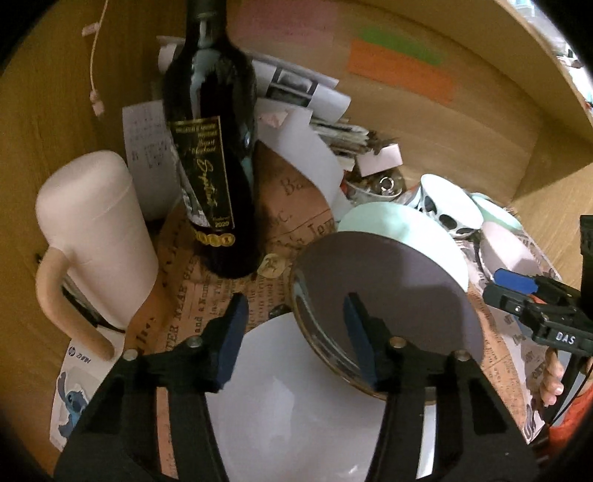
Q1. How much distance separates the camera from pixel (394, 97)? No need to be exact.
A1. 30 cm

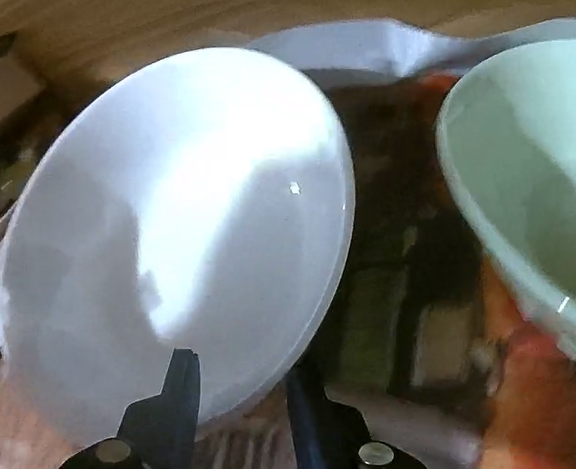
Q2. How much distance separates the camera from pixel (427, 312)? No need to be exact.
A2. 15 cm

